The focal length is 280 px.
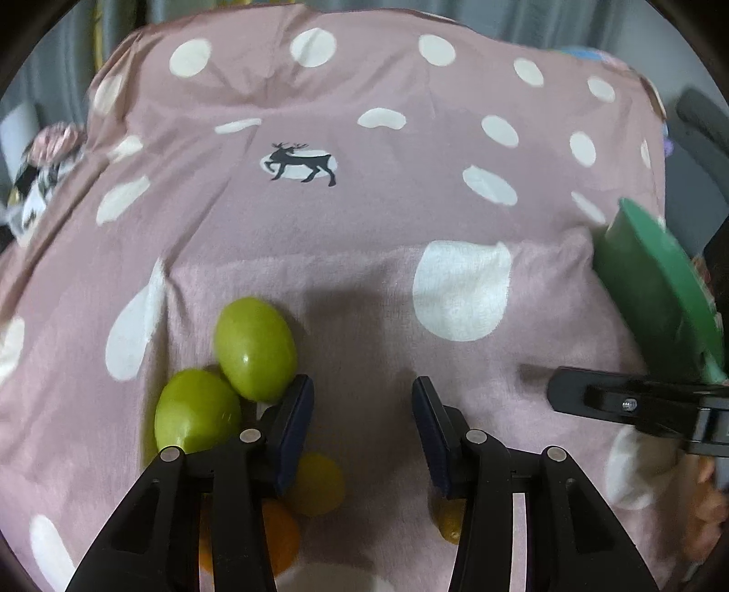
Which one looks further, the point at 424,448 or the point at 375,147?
the point at 375,147

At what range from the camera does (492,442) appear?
0.071 metres

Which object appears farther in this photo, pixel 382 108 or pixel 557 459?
pixel 382 108

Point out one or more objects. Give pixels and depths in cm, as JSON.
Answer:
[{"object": "orange round fruit", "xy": [283, 538], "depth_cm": 6.7}]

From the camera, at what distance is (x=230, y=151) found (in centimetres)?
23.1

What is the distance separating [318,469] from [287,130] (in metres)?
0.340

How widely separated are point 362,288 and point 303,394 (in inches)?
2.40

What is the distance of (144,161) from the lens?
214mm

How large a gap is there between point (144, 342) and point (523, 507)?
0.623 feet

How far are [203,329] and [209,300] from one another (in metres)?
0.014

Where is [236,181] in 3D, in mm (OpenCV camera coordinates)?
(-102, -104, 193)

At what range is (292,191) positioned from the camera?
7.45 inches

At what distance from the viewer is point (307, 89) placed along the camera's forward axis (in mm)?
306

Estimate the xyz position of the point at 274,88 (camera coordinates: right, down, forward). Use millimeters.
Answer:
(-124, -315, 293)

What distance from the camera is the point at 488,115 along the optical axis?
33.8 cm

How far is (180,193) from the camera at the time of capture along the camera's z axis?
0.183 meters

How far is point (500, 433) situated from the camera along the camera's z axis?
0.118 meters

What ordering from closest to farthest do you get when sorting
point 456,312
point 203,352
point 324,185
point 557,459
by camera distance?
1. point 557,459
2. point 203,352
3. point 456,312
4. point 324,185
